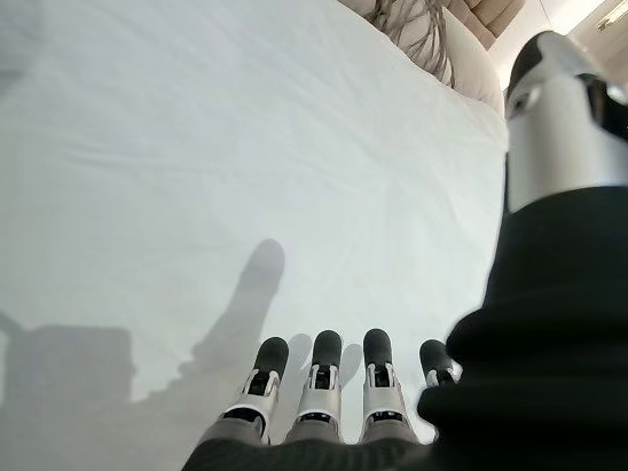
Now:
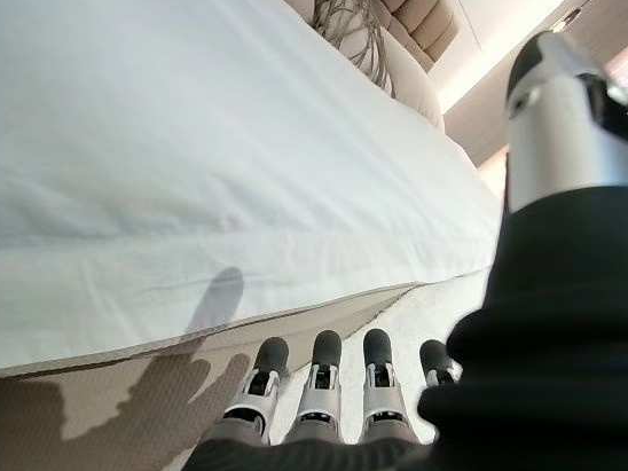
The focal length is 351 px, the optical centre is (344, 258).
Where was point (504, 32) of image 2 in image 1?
[576, 1]
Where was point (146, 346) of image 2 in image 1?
hidden
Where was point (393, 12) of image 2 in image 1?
out of view
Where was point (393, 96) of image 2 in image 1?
[452, 81]
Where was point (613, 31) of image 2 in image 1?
out of view
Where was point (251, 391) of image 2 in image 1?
on the gripper
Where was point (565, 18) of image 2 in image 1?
out of view
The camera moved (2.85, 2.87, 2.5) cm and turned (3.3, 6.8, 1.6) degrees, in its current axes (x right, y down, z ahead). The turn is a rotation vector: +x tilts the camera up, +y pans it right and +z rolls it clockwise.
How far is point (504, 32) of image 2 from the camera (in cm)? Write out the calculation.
Match in image 1: (576, 1)
Lens distortion: small
Corrected for the turn = (576, 1) rotated by (-3.3, -6.8, -1.6) degrees = (507, 41)
Shift in y = 41 − 32 = 9 px, too small to triangulate
Estimated depth ≈ 202.1 cm
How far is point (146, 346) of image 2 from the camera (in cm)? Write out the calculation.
Match in image 1: hidden, so can't triangulate
Estimated depth ≈ 15.2 cm
